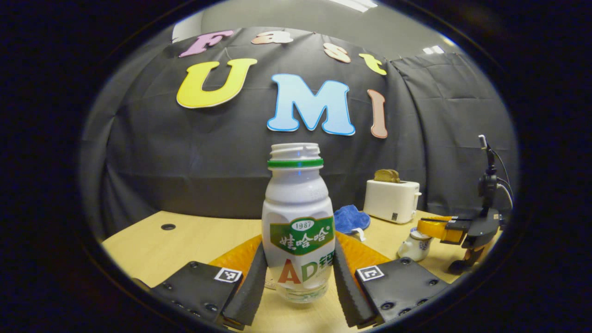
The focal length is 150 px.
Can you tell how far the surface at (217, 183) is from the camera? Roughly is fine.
487 millimetres
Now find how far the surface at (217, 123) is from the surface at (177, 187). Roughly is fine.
330 millimetres
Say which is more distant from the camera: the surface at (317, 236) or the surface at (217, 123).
The surface at (217, 123)
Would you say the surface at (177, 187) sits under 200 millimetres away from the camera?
No
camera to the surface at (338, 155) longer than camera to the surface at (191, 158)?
Yes
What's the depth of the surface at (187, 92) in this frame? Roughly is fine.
428 millimetres
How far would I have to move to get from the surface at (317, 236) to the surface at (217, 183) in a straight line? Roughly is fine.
502 millimetres
